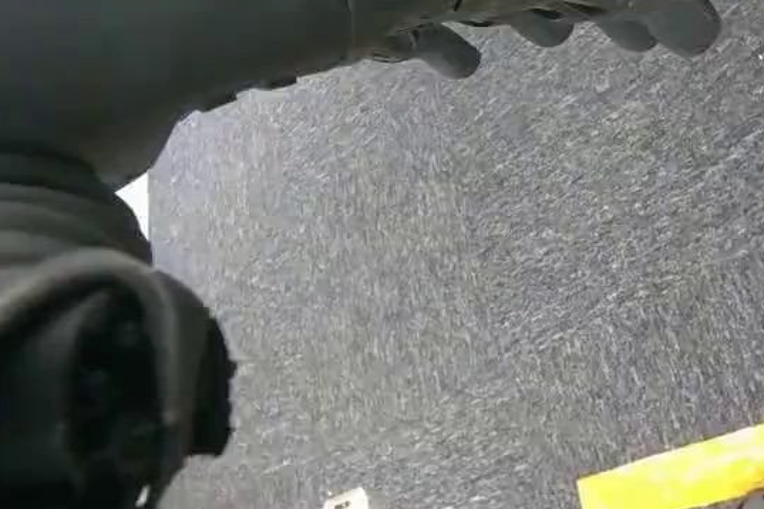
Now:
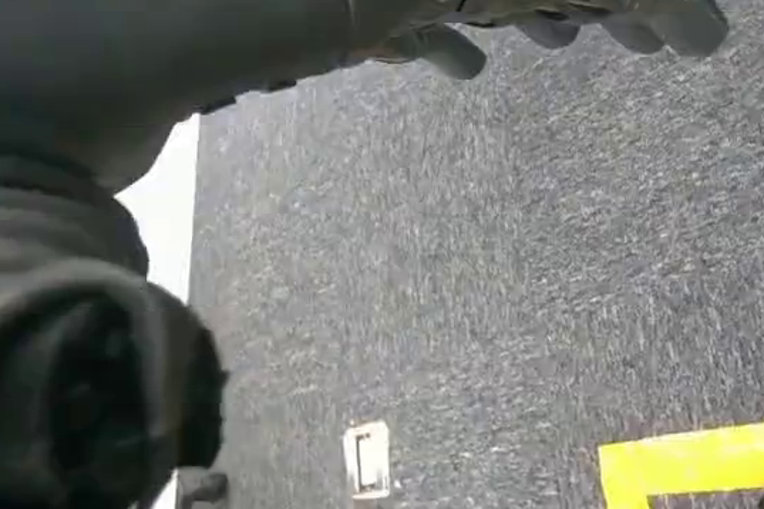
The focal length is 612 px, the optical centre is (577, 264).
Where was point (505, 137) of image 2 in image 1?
[455, 189]
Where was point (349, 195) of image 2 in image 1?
[306, 263]
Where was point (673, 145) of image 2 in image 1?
[615, 179]
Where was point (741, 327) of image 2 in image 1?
[698, 344]
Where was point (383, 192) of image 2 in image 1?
[341, 257]
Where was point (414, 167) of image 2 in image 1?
[369, 228]
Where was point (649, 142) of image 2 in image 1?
[591, 179]
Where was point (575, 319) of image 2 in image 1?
[540, 357]
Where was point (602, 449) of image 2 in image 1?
[581, 483]
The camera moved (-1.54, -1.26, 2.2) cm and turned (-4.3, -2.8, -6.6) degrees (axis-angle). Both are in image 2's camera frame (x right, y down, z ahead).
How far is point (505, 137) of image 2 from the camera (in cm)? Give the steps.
In image 1: (455, 189)
Lens distortion: small
With the camera's turn undone = (455, 189) rotated by (4.3, 2.8, 6.6) degrees = (496, 131)
Disparity in x = 496 - 505 = -9 px, too small to triangulate
Estimated depth ≈ 87.2 cm
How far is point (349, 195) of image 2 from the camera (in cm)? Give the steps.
In image 1: (306, 263)
Lens distortion: small
With the camera's turn undone = (306, 263) rotated by (4.3, 2.8, 6.6) degrees = (344, 189)
Disparity in y = 189 - 195 = -6 px, too small to triangulate
Estimated depth ≈ 110.6 cm
